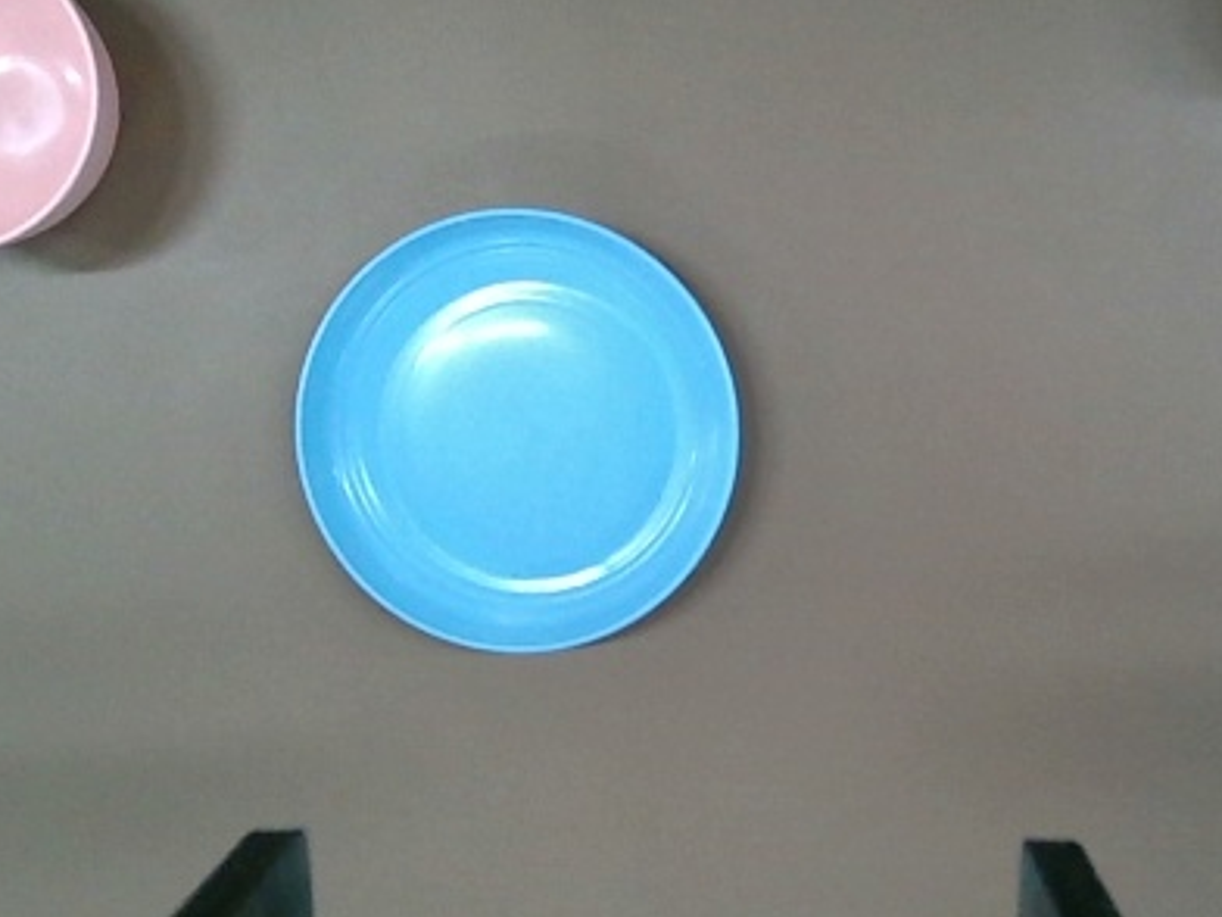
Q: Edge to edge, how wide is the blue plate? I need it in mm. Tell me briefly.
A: For the blue plate, the width is 199 mm.
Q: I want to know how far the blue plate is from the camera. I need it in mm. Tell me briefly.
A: The estimated depth of the blue plate from the camera is 556 mm.
